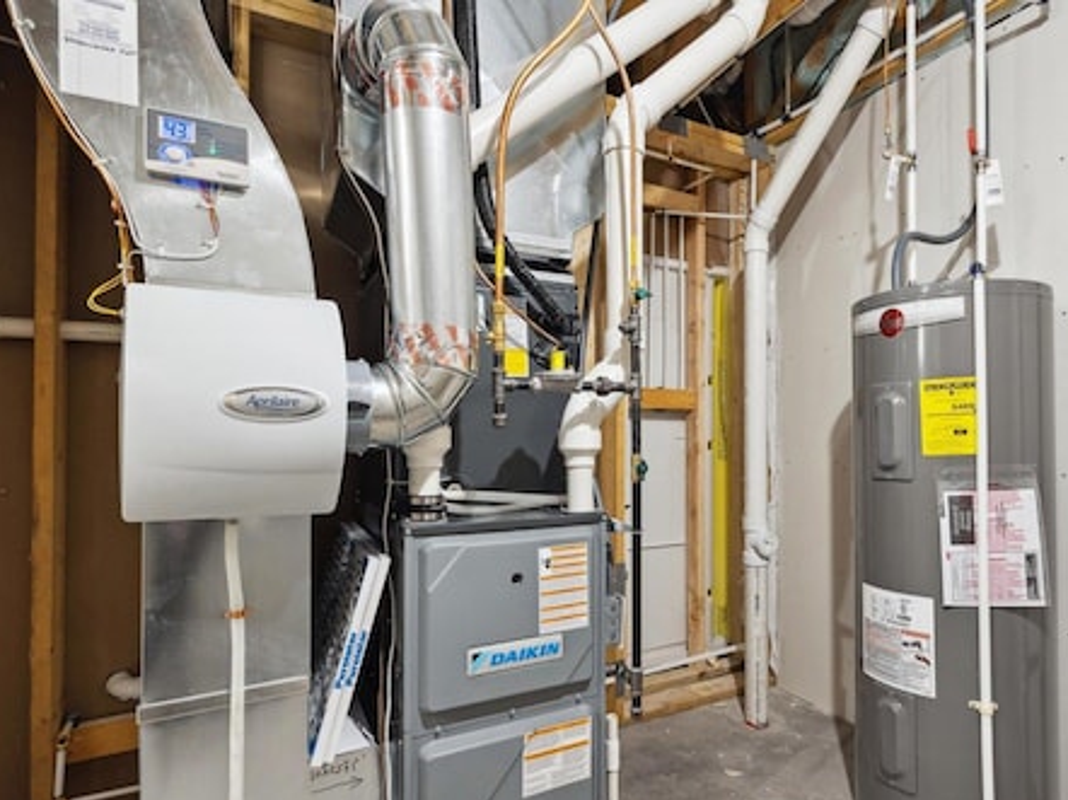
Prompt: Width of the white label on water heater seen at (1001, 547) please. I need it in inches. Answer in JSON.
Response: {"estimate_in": 9.9}

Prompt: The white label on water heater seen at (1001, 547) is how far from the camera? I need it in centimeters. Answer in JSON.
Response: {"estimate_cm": 195.1}

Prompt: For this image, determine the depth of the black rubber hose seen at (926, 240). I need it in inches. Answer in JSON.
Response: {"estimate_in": 89.9}

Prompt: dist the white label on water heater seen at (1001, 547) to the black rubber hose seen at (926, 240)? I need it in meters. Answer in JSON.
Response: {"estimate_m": 0.898}

